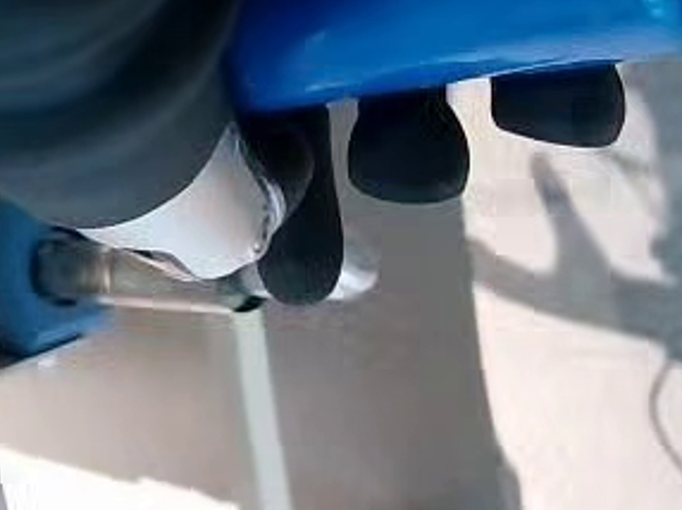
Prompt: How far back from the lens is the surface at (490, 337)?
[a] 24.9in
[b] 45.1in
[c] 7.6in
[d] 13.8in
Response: a

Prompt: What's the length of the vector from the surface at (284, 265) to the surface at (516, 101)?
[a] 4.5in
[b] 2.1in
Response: b

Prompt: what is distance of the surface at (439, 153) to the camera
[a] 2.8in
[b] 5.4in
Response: b

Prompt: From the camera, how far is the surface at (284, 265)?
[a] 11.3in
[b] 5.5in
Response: b

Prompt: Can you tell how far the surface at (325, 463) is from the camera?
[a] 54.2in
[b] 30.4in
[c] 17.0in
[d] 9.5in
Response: b

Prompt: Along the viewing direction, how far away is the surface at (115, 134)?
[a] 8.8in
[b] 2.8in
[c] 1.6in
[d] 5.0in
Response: b

